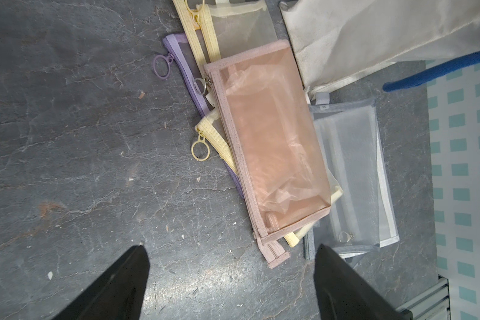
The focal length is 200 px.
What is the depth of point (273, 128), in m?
0.275
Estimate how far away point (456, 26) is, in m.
0.198
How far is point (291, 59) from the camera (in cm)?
26.5
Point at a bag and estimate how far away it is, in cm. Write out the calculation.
Position in the image: (256, 82)
Edge pixels: (246, 51), (298, 228)
Apparent size = sqrt((298 - 246)**2 + (228 - 51)**2) = 184 px
Physical size ~ 22.2 cm
Depth = focal length * physical size / apparent size = 200 * 22.2 / 184 = 24.1 cm
